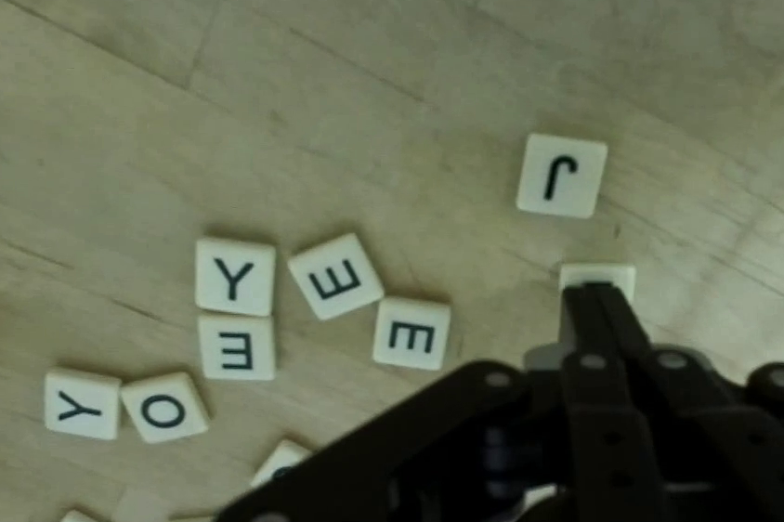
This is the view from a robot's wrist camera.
Does the width of the tile at (334, 273) exceed 3.9 cm?
no

